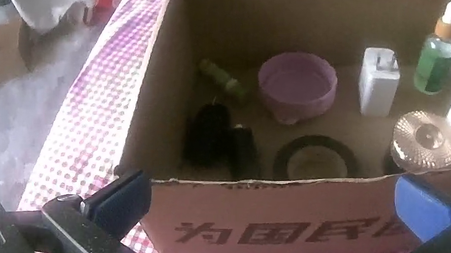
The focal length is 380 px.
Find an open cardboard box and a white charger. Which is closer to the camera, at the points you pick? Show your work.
Open cardboard box: pixel (287, 221), depth: about 18.7 cm
White charger: pixel (379, 82), depth: about 30.6 cm
Comparison: 18.7 < 30.6
Answer: open cardboard box
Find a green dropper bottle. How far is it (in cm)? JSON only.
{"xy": [437, 62], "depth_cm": 32.7}
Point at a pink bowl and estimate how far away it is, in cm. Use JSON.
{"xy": [297, 89], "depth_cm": 33.5}
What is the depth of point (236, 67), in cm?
37.3
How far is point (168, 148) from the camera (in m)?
0.247
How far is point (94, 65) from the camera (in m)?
0.379
